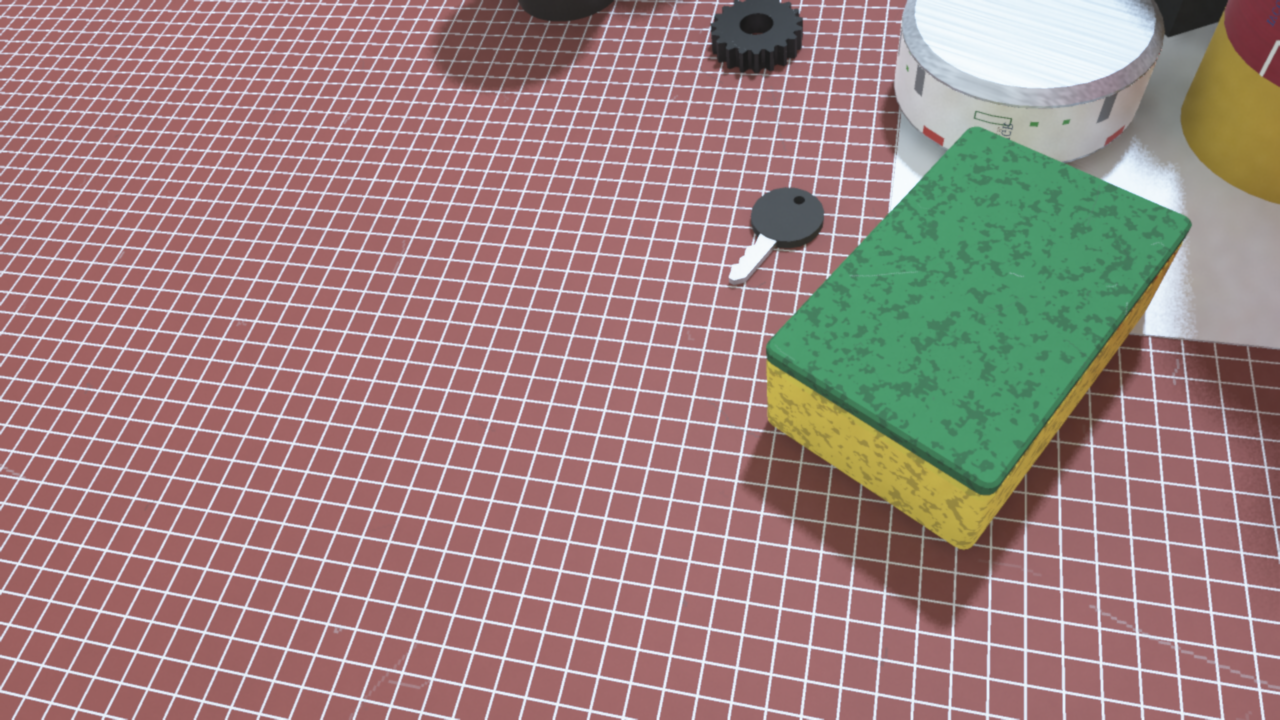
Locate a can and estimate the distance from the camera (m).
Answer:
[1027,70], 0.304 m

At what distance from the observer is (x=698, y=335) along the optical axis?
1.002ft

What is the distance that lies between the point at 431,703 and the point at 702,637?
0.244 feet

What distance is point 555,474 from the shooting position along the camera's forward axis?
0.28m

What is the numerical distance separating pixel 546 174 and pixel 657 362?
3.88 inches

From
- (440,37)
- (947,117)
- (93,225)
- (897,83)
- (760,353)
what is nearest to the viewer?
(760,353)

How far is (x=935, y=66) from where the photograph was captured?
0.31 m

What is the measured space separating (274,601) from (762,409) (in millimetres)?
154

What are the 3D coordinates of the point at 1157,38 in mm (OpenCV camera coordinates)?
(169, -105, 307)

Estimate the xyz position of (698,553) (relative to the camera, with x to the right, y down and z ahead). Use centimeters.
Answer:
(1.6, 5.4, 26.4)

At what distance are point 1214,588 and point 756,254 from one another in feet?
0.53

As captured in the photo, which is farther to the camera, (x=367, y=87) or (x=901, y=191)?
(x=367, y=87)

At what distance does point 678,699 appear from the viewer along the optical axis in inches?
9.54

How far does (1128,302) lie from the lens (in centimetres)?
24.4

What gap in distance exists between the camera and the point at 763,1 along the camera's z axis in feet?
1.25

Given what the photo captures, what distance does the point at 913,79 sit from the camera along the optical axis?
1.070 feet

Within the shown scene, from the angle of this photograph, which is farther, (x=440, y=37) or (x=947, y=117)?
(x=440, y=37)

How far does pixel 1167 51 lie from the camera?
0.35m

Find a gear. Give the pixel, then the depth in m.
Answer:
[759, 47], 0.367 m
